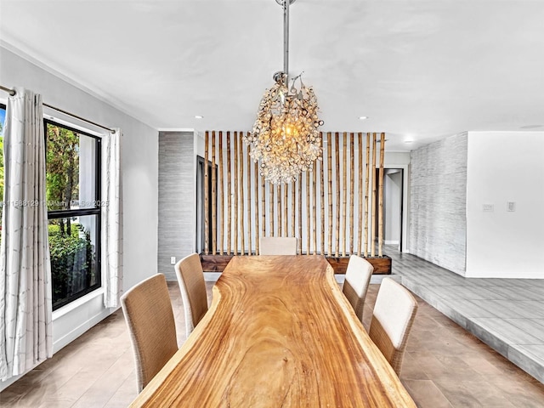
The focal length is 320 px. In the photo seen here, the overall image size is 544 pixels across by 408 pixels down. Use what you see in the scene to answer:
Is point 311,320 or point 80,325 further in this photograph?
point 80,325

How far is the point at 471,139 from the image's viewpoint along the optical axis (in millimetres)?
5078

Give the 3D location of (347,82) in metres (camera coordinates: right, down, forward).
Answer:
(0.67, -1.08, 2.84)

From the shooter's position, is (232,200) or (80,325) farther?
(232,200)

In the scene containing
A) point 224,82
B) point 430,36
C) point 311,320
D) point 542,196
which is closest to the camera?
point 311,320

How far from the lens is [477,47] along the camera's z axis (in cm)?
217

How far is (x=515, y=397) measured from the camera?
2.28 metres

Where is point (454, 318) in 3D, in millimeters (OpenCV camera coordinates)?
(2072, 1299, 3639)

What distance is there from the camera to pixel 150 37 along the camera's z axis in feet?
6.86

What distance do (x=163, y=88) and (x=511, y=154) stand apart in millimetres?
5214

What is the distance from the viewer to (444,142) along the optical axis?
5754 mm

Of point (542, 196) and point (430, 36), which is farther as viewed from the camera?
point (542, 196)

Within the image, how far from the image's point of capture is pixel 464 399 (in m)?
2.24

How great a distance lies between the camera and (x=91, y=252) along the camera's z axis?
3529 millimetres

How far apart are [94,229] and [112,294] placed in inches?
29.3

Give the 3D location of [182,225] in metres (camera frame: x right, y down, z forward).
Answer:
(-1.43, 0.35, 5.11)

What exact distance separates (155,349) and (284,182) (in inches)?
55.7

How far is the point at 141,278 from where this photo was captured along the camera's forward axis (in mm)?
4461

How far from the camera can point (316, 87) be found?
3006mm

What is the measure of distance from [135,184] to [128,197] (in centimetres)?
27

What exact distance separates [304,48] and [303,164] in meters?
0.80

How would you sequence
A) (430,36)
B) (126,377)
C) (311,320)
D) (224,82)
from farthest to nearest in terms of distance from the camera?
(224,82) → (126,377) → (430,36) → (311,320)

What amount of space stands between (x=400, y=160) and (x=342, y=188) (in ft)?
8.32
